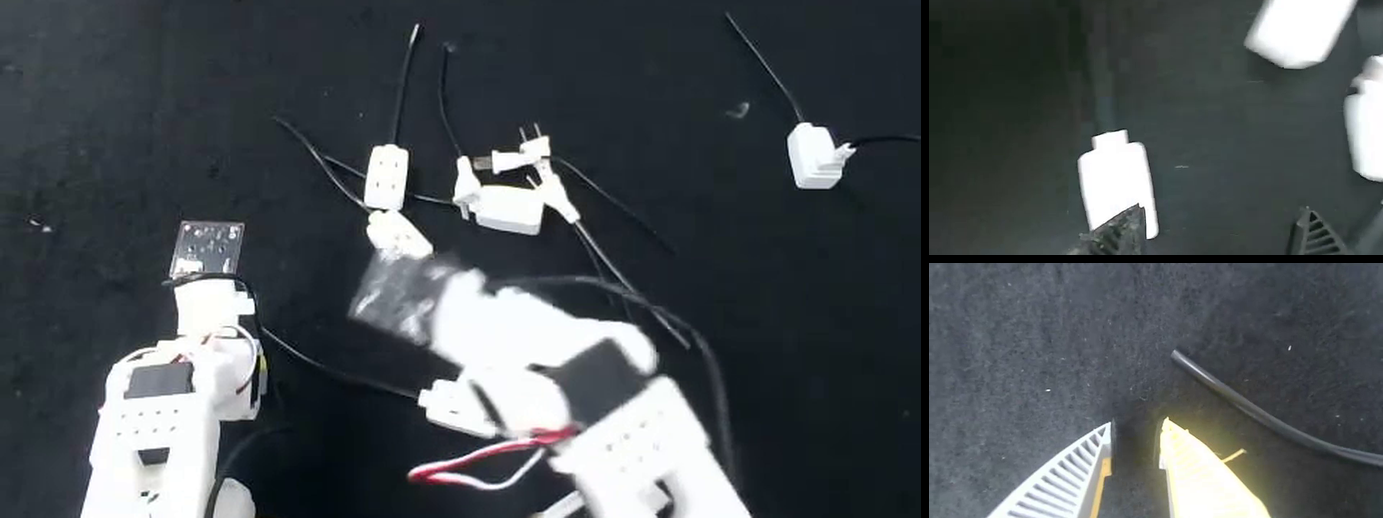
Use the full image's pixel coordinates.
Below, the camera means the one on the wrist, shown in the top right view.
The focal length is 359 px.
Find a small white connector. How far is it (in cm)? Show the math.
Position in the image: (1116, 184)
Edge pixels: (1080, 193), (1152, 182)
Size in pixels = sqrt((1152 - 1080)**2 + (193 - 182)**2) = 73 px
Actual size ~ 3.9 cm
Depth = focal length * actual size / size in pixels = 359 * 3.9 / 73 = 19.2 cm
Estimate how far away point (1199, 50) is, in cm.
19.6
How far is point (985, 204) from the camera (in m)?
0.185
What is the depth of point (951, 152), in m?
0.179
